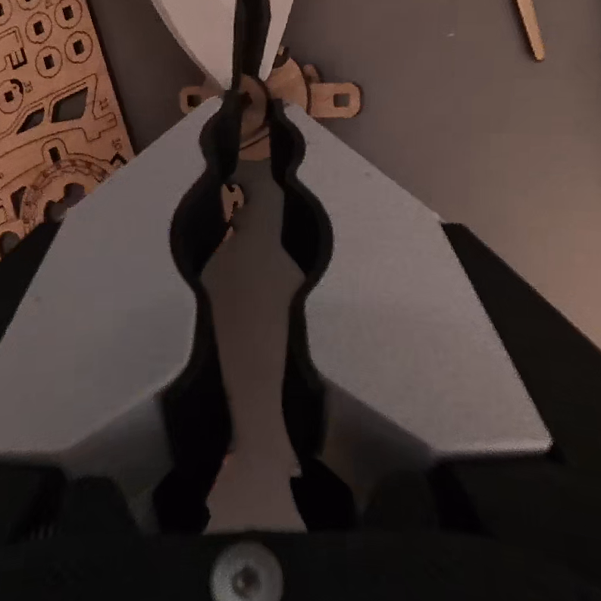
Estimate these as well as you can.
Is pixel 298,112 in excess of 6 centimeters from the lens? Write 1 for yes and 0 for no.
1
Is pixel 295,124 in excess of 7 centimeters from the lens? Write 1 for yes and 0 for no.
1
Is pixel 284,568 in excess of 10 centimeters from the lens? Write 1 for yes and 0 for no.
0
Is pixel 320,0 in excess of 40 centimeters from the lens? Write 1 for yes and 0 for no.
0
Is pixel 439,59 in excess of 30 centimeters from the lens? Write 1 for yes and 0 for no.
0
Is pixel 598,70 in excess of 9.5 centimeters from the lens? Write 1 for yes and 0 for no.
1
